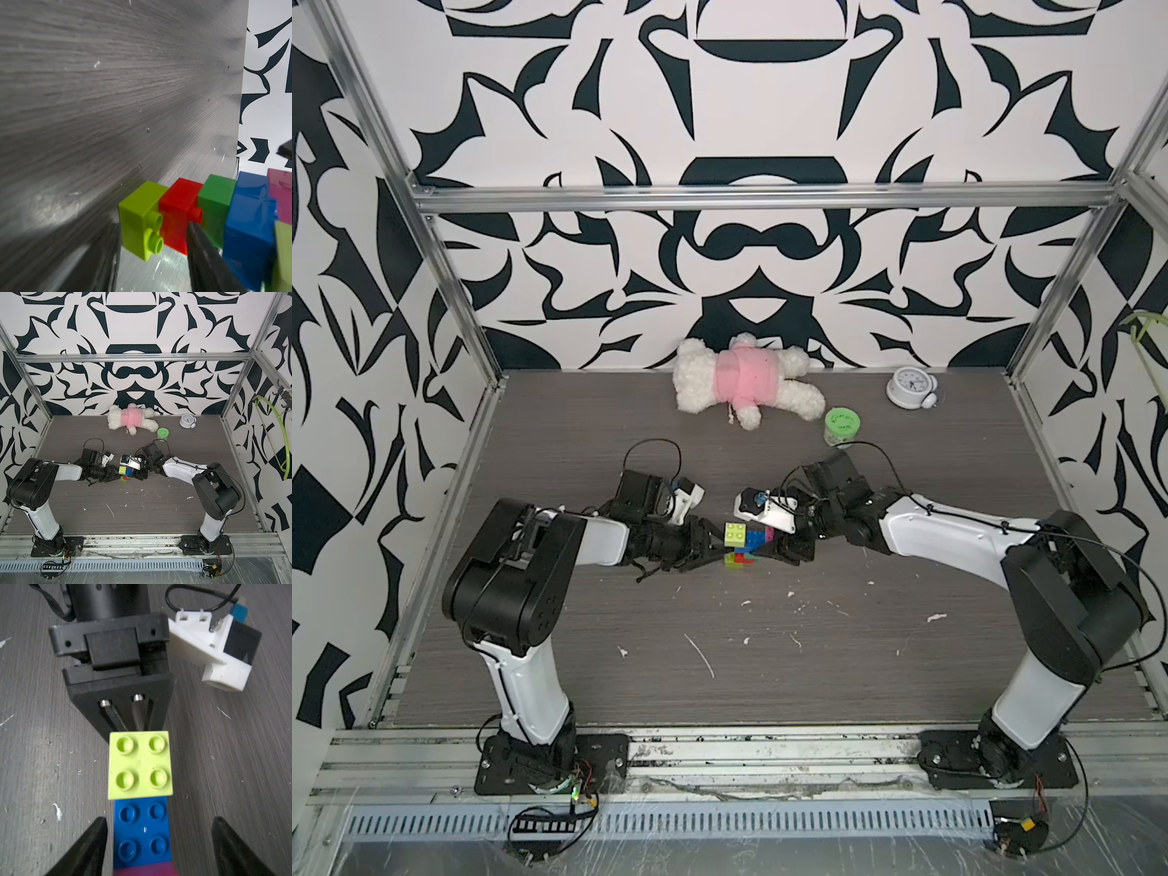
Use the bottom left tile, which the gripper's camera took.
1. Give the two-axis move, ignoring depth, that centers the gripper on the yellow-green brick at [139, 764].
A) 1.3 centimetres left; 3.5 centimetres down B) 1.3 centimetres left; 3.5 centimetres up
B
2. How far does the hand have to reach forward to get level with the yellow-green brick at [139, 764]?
0.6 centimetres.
